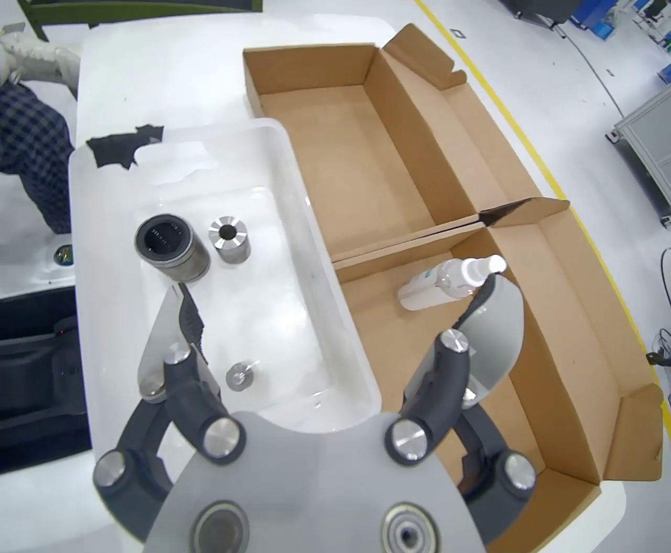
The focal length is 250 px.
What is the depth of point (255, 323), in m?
0.285
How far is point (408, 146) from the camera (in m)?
0.376
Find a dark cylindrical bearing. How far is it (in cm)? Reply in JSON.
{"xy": [166, 241], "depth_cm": 25.7}
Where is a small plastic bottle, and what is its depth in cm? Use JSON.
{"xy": [451, 281], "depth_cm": 22.6}
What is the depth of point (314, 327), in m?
0.293
